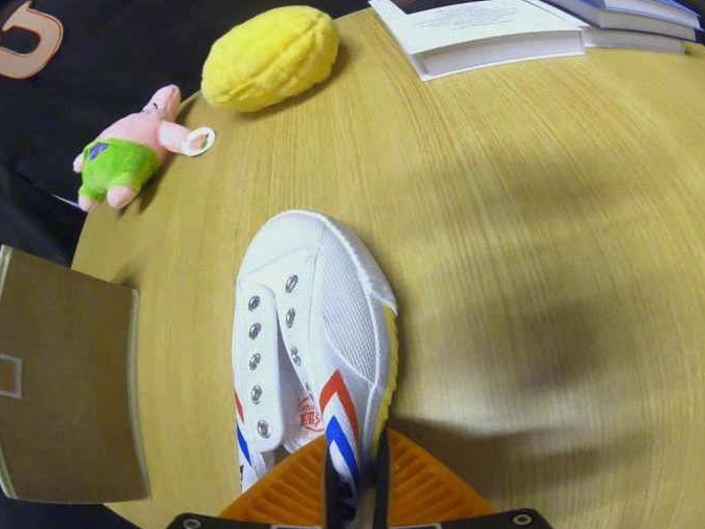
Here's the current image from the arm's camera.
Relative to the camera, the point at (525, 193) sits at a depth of 0.174 m.
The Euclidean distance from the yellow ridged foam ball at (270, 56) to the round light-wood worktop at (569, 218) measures 0.282 m.
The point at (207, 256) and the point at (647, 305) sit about 0.318 m from each other.
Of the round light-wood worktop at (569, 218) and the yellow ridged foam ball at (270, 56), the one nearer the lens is the round light-wood worktop.
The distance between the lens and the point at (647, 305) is 0.120 m.
